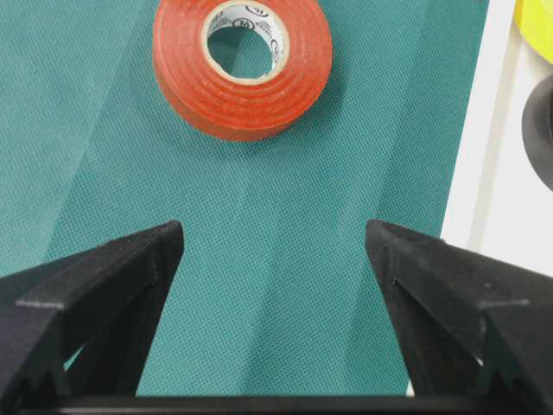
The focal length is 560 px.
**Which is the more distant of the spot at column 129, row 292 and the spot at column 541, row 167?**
The spot at column 541, row 167 is the farther one.

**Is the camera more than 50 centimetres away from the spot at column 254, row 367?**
no

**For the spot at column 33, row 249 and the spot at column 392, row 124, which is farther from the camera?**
the spot at column 392, row 124

